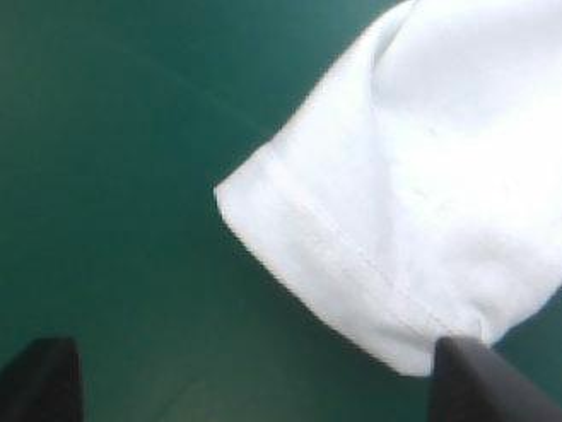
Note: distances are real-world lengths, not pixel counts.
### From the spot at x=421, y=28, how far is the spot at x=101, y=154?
Roughly 107 mm.

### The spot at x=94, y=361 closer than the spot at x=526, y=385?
No.

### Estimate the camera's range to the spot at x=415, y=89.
Roughly 239 mm.

